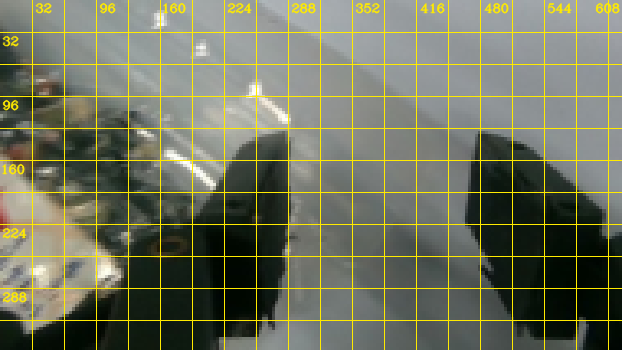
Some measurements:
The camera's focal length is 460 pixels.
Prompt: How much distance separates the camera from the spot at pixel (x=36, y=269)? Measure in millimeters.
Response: 113 mm

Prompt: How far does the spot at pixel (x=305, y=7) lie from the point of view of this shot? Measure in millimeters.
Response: 147 mm

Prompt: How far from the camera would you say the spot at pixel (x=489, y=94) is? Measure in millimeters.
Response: 130 mm

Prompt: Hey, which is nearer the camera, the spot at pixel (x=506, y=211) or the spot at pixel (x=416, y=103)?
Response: The spot at pixel (x=506, y=211)

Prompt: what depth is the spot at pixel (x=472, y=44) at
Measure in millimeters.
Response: 135 mm

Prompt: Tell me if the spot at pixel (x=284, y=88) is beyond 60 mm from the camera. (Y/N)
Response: Y

